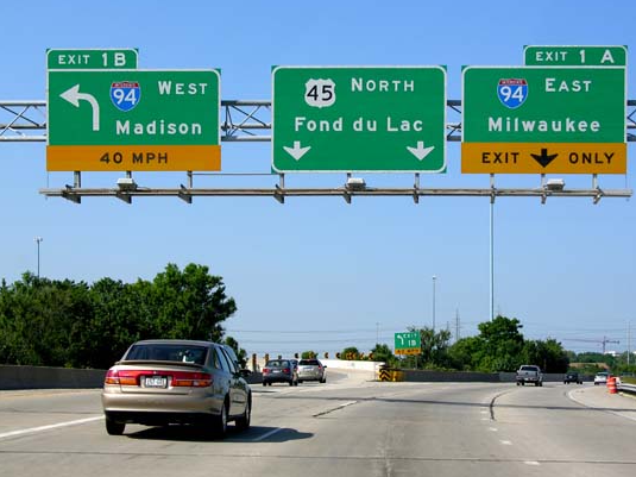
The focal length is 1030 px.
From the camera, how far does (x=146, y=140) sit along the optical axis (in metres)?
28.1

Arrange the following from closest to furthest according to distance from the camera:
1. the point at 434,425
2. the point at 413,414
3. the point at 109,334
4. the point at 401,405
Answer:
the point at 434,425
the point at 413,414
the point at 401,405
the point at 109,334

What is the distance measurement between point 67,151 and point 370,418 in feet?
37.2

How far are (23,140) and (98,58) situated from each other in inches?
129

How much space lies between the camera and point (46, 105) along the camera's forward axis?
2901cm

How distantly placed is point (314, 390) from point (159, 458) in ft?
99.9

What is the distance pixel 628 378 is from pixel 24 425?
58.6 meters

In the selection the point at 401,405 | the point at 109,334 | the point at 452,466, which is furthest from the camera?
the point at 109,334

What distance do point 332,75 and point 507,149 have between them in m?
5.10

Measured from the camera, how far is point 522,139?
2717 centimetres

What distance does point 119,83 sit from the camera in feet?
93.5

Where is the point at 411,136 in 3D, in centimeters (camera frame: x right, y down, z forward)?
(251, -274, 2759)

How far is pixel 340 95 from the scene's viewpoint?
1096 inches

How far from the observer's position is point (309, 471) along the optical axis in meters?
13.4

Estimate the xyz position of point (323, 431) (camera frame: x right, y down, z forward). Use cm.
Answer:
(12, 374, 2005)

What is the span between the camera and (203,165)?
28.1 metres

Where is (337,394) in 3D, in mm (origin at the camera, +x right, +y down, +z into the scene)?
(750, 6136, 40657)

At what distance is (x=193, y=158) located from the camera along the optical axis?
28112 millimetres

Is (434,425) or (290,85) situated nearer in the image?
(434,425)

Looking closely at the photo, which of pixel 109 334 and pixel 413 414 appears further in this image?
pixel 109 334

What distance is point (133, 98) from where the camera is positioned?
2838 centimetres

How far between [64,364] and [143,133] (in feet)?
127

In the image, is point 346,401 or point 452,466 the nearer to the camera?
point 452,466
